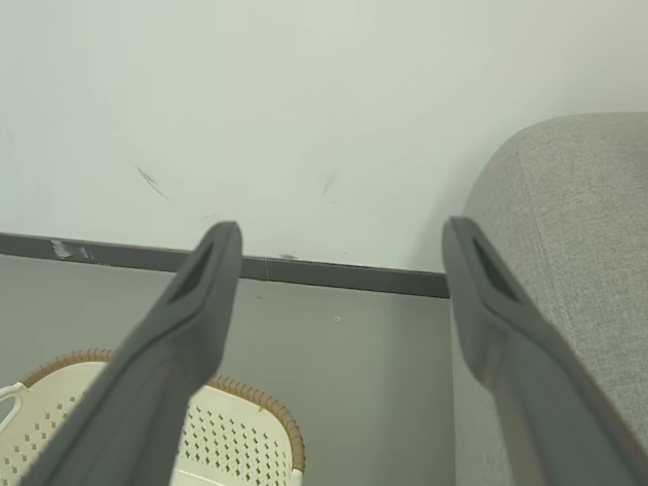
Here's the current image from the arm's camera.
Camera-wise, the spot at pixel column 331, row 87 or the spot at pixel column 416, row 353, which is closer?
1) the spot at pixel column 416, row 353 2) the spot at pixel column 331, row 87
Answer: 2
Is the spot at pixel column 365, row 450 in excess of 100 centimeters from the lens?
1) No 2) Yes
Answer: 1
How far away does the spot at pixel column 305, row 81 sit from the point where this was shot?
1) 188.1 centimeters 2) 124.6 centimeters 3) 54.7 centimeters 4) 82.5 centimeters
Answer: 3
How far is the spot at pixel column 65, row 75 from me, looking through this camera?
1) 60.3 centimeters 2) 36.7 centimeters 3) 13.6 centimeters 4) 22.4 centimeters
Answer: 1
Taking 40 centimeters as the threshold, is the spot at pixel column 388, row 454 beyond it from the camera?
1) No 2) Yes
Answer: 2
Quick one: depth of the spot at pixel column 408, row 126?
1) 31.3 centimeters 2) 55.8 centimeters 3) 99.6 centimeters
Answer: 2
